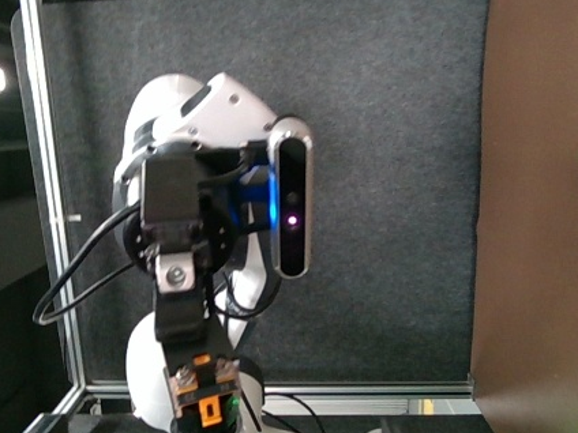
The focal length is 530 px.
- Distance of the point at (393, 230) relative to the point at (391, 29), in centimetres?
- 55.4cm
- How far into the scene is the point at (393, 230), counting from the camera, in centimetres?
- 154.3cm
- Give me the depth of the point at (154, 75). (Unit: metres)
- 1.493m
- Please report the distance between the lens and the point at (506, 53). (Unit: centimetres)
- 128.0cm
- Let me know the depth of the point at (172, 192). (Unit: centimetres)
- 29.6cm
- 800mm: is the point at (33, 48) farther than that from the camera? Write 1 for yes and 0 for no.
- 1
